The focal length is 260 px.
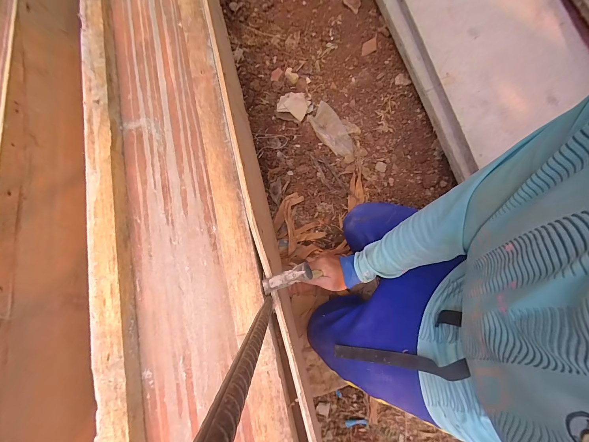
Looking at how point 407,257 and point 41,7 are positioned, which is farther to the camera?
point 41,7

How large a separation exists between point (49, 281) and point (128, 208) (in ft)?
0.651

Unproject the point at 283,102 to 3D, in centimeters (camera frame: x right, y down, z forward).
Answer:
(-3.8, -39.4, 87.4)

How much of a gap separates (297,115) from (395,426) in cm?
93.0

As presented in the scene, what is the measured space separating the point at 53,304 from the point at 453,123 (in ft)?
3.249

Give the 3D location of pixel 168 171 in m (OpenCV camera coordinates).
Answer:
(-0.266, -0.105, 0.553)

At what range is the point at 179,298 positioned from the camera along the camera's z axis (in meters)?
0.483

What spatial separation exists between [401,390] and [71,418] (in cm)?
61.6

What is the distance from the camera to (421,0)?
2.350ft

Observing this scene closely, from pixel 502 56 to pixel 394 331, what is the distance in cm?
72.4

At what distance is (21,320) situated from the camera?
447mm

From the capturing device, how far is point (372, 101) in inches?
34.32

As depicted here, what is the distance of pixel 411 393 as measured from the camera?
1.539ft

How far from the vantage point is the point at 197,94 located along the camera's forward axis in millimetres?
552

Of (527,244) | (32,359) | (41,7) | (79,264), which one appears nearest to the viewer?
(527,244)

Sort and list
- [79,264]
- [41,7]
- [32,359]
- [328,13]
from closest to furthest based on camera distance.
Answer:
[32,359] < [79,264] < [41,7] < [328,13]

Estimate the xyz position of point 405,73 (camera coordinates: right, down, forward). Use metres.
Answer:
(0.357, -0.474, 0.845)

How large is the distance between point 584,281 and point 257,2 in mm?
1264

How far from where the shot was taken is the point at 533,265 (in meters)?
0.237

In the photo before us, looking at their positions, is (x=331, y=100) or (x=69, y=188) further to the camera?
(x=331, y=100)

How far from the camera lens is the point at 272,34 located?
3.225 feet

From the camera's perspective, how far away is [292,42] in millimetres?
972

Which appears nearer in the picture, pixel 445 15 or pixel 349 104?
pixel 445 15
